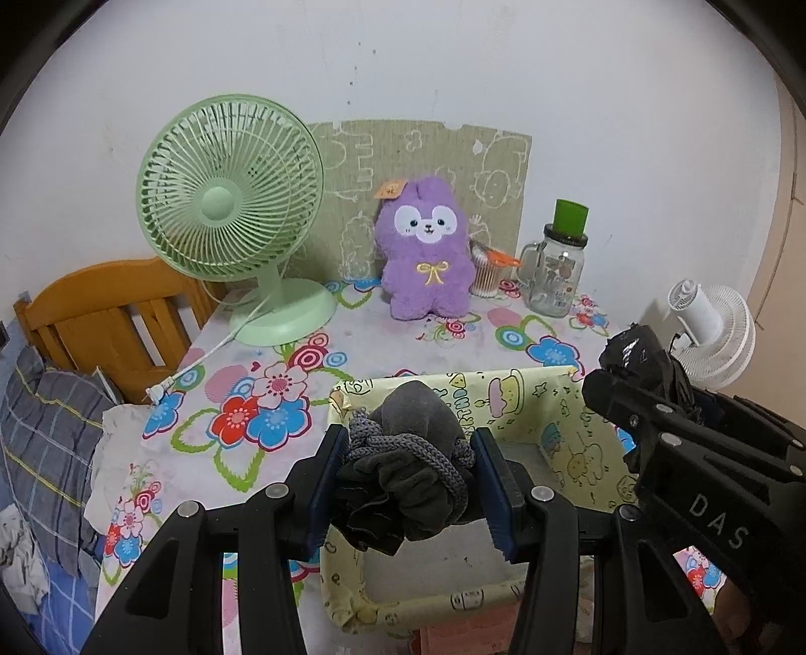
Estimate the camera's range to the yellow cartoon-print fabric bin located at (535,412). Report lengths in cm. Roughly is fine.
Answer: 25 centimetres.
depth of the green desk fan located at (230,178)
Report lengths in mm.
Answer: 226 millimetres.
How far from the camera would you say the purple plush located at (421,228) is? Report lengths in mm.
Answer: 411 millimetres.
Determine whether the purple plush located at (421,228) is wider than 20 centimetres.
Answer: Nope.
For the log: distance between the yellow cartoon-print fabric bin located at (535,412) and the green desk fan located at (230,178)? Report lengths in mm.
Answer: 355 millimetres.
